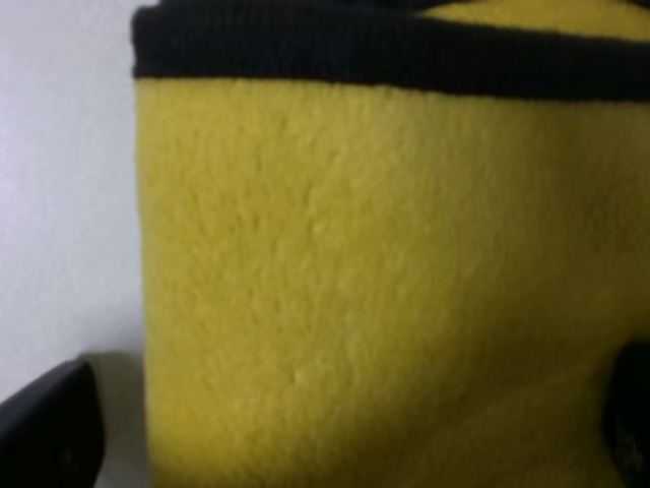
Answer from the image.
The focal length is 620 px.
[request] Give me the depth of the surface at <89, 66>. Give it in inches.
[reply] Around 4.7 in
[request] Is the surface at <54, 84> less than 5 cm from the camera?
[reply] No
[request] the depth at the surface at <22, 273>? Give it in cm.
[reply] Around 12.5 cm
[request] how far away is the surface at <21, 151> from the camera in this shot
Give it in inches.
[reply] Around 4.8 in
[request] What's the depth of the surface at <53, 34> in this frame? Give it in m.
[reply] Around 0.119 m
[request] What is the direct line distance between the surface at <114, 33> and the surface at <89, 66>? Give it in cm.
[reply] Around 0.8 cm
